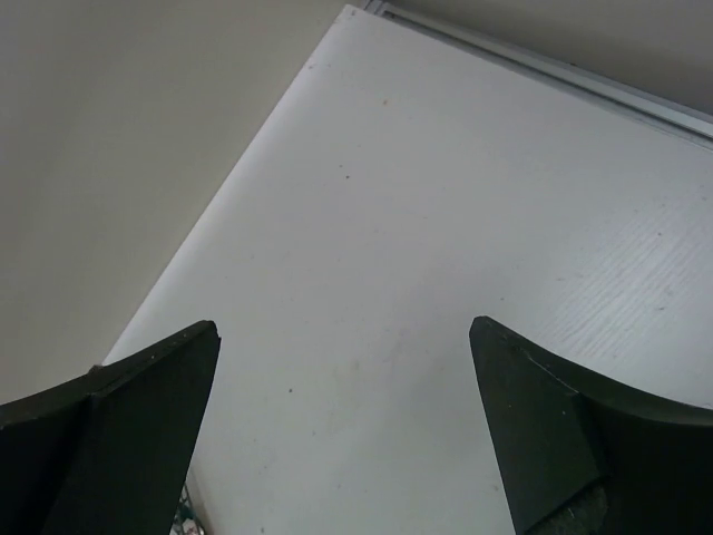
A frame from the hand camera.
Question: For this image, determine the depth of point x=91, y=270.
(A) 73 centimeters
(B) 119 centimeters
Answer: (A) 73 centimeters

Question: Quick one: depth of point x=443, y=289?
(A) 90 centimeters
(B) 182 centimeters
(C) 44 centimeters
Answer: (C) 44 centimeters

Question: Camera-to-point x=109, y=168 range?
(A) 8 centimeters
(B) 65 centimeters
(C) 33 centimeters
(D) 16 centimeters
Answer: (B) 65 centimeters

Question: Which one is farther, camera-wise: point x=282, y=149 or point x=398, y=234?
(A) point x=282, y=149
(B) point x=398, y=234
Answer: (A) point x=282, y=149

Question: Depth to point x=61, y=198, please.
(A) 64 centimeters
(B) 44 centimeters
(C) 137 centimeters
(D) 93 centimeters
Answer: (A) 64 centimeters

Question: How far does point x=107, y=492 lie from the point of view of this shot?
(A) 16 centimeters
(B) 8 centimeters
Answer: (B) 8 centimeters

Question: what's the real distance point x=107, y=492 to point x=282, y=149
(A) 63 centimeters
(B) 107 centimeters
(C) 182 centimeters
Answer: (A) 63 centimeters

